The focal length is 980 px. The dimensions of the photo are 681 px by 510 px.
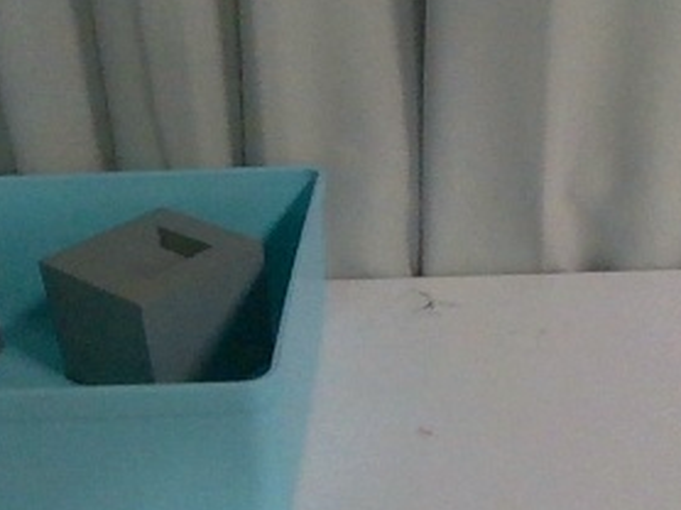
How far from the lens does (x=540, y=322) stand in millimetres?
629

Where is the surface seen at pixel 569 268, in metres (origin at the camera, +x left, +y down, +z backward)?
(-0.165, 0.010, -0.692)

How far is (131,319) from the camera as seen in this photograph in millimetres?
518

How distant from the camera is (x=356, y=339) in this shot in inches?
24.59

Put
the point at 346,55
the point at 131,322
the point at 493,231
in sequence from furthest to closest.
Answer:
the point at 493,231 → the point at 346,55 → the point at 131,322

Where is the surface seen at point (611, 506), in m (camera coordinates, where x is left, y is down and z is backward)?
(-0.135, 0.125, -0.471)

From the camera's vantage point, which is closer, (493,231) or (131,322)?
(131,322)

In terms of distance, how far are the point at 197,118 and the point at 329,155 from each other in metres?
0.09

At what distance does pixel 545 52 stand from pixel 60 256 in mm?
308

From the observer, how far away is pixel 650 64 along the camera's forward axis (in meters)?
0.61

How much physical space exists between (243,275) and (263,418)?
0.16 meters

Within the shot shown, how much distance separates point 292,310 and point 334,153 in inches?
8.31

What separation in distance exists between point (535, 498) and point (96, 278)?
0.851 ft

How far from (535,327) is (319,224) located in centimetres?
15.8

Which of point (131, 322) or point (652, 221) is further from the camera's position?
point (652, 221)

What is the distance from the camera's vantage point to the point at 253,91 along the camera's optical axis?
627 millimetres

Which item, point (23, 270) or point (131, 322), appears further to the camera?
point (23, 270)

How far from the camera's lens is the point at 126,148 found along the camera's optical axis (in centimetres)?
65.8

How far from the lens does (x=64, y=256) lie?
56.4cm

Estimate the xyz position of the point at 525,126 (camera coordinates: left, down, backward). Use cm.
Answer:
(-11.9, -8.2, -62.2)

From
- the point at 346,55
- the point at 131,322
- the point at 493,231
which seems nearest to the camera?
the point at 131,322

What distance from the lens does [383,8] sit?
603 mm

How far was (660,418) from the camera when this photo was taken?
1.747ft
